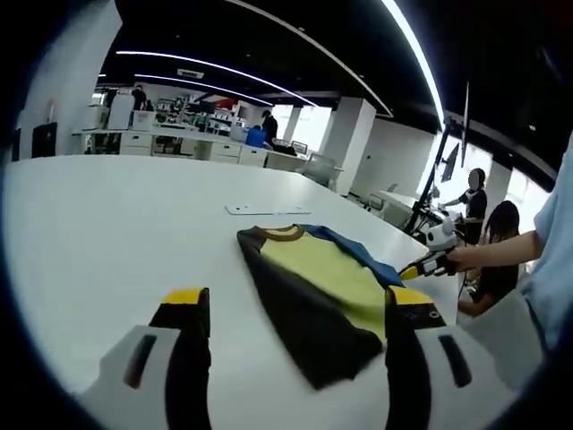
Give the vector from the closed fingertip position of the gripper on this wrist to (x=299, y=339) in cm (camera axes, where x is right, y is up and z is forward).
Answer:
(0.8, -10.5, 6.1)

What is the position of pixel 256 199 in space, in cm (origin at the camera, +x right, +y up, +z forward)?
(-12.8, 3.2, 61.6)

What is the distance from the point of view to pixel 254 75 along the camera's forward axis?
418.6cm

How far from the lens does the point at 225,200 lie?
1.732 feet

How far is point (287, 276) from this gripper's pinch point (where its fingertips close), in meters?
0.154

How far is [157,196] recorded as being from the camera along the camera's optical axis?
40.5cm

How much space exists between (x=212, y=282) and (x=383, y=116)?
5856 mm

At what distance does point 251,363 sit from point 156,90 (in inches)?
288.58

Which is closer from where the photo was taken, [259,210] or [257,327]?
[257,327]

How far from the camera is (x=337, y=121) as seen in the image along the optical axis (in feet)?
14.620

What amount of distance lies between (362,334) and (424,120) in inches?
209.81

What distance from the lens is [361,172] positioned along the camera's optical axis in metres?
5.159

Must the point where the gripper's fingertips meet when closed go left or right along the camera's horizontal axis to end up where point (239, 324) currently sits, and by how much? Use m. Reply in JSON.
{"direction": "left", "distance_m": 0.066}

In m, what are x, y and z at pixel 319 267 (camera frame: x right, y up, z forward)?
(0.047, -0.114, 0.355)

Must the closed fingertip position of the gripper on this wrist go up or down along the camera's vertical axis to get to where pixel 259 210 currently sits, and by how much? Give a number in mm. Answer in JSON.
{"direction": "up", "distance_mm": 48}

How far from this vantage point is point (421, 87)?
2.354 m

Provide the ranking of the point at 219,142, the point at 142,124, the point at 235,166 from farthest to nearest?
the point at 219,142 → the point at 142,124 → the point at 235,166

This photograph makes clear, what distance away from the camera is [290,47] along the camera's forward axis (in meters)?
2.604

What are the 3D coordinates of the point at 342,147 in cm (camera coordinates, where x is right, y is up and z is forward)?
(116.4, 151.4, 436.5)

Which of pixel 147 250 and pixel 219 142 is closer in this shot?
pixel 147 250

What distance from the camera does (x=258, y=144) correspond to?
261.4 centimetres

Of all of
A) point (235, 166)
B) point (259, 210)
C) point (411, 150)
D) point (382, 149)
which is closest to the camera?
point (259, 210)

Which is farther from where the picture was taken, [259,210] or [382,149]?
[382,149]

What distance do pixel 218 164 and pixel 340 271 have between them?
2.752 ft

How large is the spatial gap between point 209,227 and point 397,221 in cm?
244.0

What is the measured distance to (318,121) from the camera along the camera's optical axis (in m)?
5.618

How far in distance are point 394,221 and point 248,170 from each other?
210.0cm
